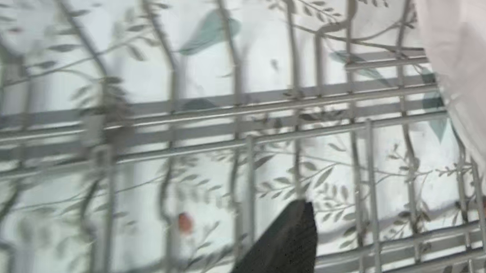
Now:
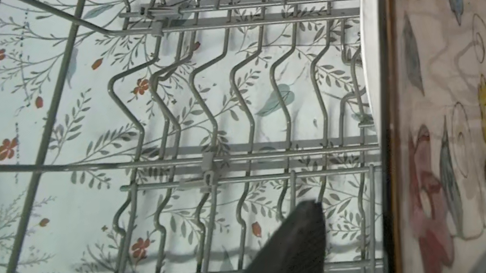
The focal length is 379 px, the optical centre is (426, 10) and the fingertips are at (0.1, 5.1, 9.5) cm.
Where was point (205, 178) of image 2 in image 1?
[94, 158]
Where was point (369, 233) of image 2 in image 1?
[368, 208]
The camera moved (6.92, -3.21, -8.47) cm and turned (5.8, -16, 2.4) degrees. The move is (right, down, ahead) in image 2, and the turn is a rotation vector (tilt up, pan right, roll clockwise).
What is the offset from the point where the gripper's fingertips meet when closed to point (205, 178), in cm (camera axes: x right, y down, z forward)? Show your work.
In image 1: (94, 158)
Lens distortion: small
With the camera's turn undone = (94, 158) rotated by (-5.8, 16, -2.4) degrees = (244, 184)
Parallax in x = 244 − 205 = 39 px
Pixels from centre = 244 − 426 = -182 px
Depth = (focal length × move right − pixels from centre × move ahead) ÷ parallax = (379 × 6.92 − (-182) × (-8.47)) ÷ 39 = (2622.68 − 1541.54) ÷ 39 = 1081.14 ÷ 39 = 27.7 cm
Right of the camera ≈ -16.2 cm
Down from the camera ≈ 11.5 cm
Offset = (right, down, depth) − fingertips = (-16.2, 11.5, 27.7) − (0.1, 5.1, 9.5) = (-16.3, 6.4, 18.2) cm
Is that point where the fingertips would close? no
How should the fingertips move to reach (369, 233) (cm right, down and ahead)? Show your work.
In image 1: (368, 208)
Lens distortion: small
With the camera's turn undone = (368, 208) rotated by (-5.8, 16, -2.4) degrees = (484, 260)
Parallax in x = 484 − 369 = 115 px
Pixels from centre = 484 − 426 = 58 px
Depth = (focal length × move right − pixels from centre × move ahead) ÷ parallax = (379 × 6.92 − 58 × (-8.47)) ÷ 115 = (2622.68 − (-491.26)) ÷ 115 = 3113.94 ÷ 115 = 27.1 cm
Right of the camera ≈ -4.1 cm
Down from the camera ≈ 14.9 cm
Offset = (right, down, depth) − fingertips = (-4.1, 14.9, 27.1) − (0.1, 5.1, 9.5) = (-4.2, 9.8, 17.6) cm
Is that point where the fingertips would close? no
